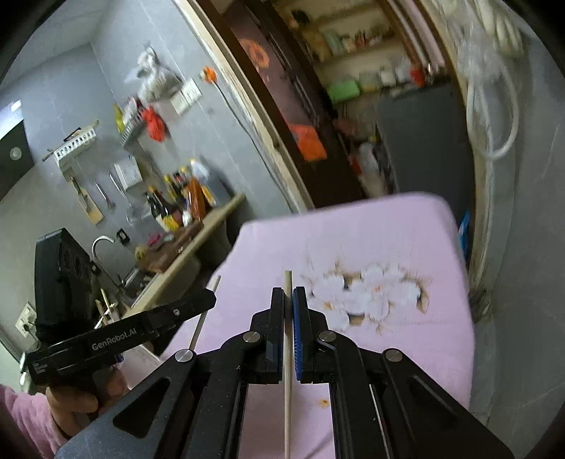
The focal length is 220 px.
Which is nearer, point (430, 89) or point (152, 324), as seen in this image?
point (152, 324)

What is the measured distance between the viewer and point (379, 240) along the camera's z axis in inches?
12.95

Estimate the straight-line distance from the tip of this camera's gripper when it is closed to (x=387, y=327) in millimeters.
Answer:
159

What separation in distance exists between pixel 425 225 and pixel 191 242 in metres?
0.722

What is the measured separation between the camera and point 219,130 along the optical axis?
750 mm

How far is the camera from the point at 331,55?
1.274 metres

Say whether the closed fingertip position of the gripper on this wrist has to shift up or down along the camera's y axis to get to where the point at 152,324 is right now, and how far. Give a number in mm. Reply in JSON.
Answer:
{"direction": "down", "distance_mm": 21}

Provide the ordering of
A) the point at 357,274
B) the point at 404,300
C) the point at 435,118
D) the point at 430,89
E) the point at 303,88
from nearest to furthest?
the point at 404,300
the point at 357,274
the point at 430,89
the point at 435,118
the point at 303,88

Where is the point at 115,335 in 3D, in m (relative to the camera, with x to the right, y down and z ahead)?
(-0.096, 0.055, 0.086)

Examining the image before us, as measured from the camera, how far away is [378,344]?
202 mm

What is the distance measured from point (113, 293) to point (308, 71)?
1809 millimetres

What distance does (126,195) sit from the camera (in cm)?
92.9

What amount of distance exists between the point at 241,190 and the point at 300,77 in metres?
0.942

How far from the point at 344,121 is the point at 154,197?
149.4 cm

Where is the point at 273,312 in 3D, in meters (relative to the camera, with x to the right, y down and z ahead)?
(-0.004, 0.033, 0.093)

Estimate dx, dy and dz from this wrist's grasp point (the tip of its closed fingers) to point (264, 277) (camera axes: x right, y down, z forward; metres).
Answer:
(-0.038, 0.036, 0.272)

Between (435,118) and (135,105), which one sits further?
(135,105)

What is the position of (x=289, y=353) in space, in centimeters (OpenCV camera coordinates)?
(0.3, 6.3, 10.8)

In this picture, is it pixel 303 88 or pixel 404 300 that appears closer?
pixel 404 300

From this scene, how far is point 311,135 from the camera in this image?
1400mm

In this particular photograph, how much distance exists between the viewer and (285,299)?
4.47 inches

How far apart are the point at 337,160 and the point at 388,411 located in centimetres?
153.0

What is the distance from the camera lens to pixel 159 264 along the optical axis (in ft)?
2.174

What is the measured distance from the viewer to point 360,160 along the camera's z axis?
1.452 meters

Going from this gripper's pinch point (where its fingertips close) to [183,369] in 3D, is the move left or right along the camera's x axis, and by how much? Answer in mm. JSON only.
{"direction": "left", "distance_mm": 35}

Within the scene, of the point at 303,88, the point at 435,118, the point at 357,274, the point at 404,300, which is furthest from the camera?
the point at 303,88

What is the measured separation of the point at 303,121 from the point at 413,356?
4.956 feet
